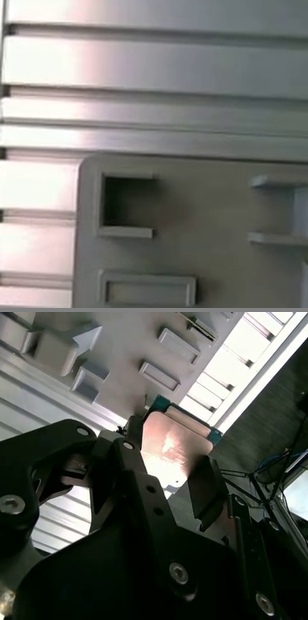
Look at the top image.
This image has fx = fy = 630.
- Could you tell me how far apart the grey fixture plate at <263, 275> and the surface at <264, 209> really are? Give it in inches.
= 1.6
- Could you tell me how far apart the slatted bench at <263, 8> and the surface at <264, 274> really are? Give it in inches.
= 6.6
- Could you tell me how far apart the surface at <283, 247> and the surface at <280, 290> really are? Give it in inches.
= 1.0
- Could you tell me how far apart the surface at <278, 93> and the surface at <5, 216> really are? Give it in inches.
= 7.5
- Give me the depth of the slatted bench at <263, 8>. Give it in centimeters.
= 40.5
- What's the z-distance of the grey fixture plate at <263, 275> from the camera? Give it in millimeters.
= 385
